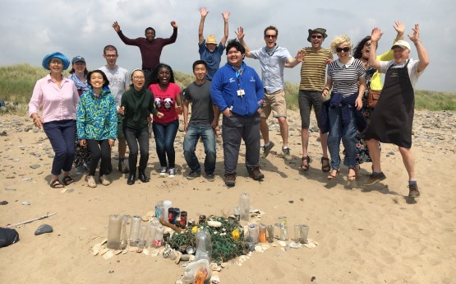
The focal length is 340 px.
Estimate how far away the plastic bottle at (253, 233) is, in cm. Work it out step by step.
Edges: (253, 223), (253, 244)
Real size ≈ 25.7 cm
Size in the image = 244 − 223 = 21 px
Depth = focal length × real size ÷ size in the image = 340 × 25.7 ÷ 21 = 416.1 cm
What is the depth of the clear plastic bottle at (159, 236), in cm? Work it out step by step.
Edges: (161, 225), (157, 248)
Real size ≈ 27.5 cm
Size in the image = √((161 − 157)² + (248 − 225)²) = 23 px
Depth = focal length × real size ÷ size in the image = 340 × 27.5 ÷ 23 = 406.5 cm
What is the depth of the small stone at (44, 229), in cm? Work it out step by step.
Edges: (34, 231), (52, 228)
Real size ≈ 24.1 cm
Size in the image = √((52 − 34)² + (231 − 228)²) = 18 px
Depth = focal length × real size ÷ size in the image = 340 × 24.1 ÷ 18 = 455.2 cm
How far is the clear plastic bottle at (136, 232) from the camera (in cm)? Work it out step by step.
Edges: (136, 215), (132, 246)
Real size ≈ 37.2 cm
Size in the image = √((136 − 132)² + (246 − 215)²) = 31 px
Depth = focal length × real size ÷ size in the image = 340 × 37.2 ÷ 31 = 408.0 cm
